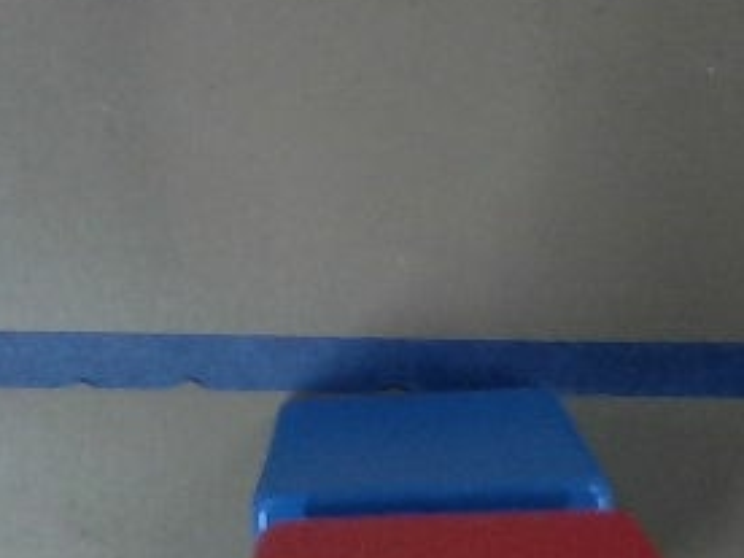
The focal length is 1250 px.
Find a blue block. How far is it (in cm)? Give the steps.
Pixel: (454, 451)
Opposite edges: (264, 466), (582, 444)
Apparent size = √((582 − 264)² + (466 − 444)²) = 319 px
Real size ≈ 4.7 cm
Depth = focal length × real size ÷ apparent size = 1250 × 4.7 ÷ 319 = 18.4 cm
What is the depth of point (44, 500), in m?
0.222
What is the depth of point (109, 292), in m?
0.213
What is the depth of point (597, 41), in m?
0.203
